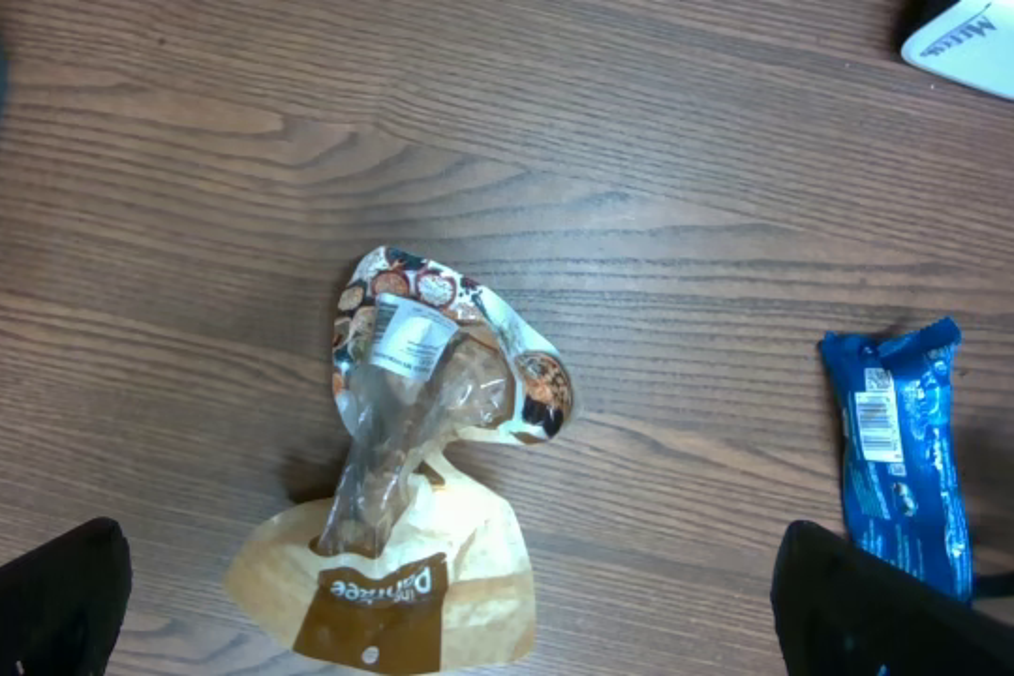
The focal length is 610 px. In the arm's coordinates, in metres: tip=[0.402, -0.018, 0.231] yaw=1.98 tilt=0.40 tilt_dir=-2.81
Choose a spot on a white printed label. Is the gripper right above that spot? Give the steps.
White printed label: at (412, 335)
Going straight down, the gripper lands at: (427, 389)
Error right in the picture ~ -0.007 m
Error up in the picture ~ 0.024 m
Picture right, in the arm's axes = (cos(yaw), sin(yaw)) = (cos(1.98), sin(1.98)) = (-0.398, 0.917)
Picture up, in the arm's axes = (-sin(yaw), cos(yaw)) = (-0.917, -0.398)
Move = error right * picture right + error up * picture up = -0.007 * (-0.398, 0.917) + 0.024 * (-0.917, -0.398) = (-0.019, -0.016) m
Goal = tip + move = (0.402, -0.018) + (-0.019, -0.016) = (0.383, -0.034) m
Length of the move = sqrt((-0.019)**2 + (-0.016)**2) = 0.025 m
Lined up (within 0.02 m)? 0.025 >= 0.02, so no
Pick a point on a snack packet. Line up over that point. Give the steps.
Snack packet: at (378, 575)
Going straight down, the gripper lands at: (427, 389)
Error right in the picture ~ -0.022 m
Error up in the picture ~ -0.089 m
Picture right, in the arm's axes = (cos(yaw), sin(yaw)) = (cos(1.98), sin(1.98)) = (-0.398, 0.917)
Picture up, in the arm's axes = (-sin(yaw), cos(yaw)) = (-0.917, -0.398)
Move = error right * picture right + error up * picture up = -0.022 * (-0.398, 0.917) + (-0.089) * (-0.917, -0.398) = (0.090, 0.015) m
Goal = tip + move = (0.402, -0.018) + (0.090, 0.015) = (0.492, -0.003) m
Length of the move = sqrt(0.090**2 + 0.015**2) = 0.091 m
Lined up to begin with (within 0.02 m)? 0.091 >= 0.02, so no
